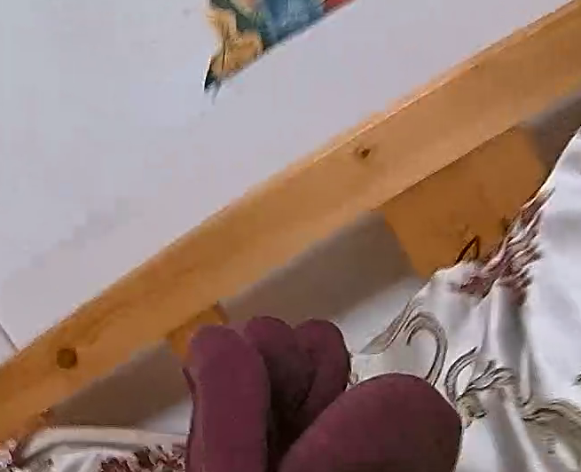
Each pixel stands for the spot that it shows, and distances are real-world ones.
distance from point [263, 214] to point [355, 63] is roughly 148 millimetres
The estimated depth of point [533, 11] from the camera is 488 millimetres.
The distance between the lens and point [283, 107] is 527 millimetres.
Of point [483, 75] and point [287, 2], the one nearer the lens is point [483, 75].
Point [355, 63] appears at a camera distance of 514 millimetres.
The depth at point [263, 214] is 474 millimetres.
